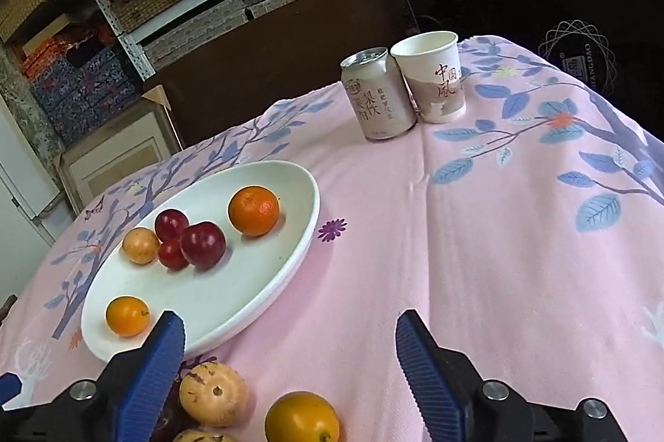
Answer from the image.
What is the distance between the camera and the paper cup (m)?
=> 0.311 m
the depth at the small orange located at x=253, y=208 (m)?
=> 0.320 m
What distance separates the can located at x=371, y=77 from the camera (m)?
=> 0.347 m
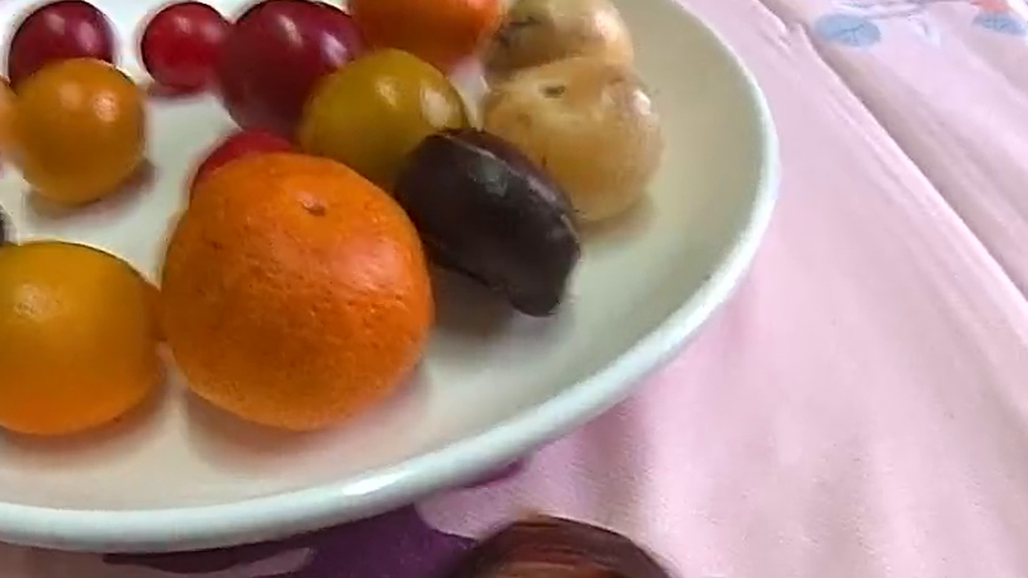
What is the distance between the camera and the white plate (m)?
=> 0.136 m
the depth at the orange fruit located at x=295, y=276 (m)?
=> 0.116 m
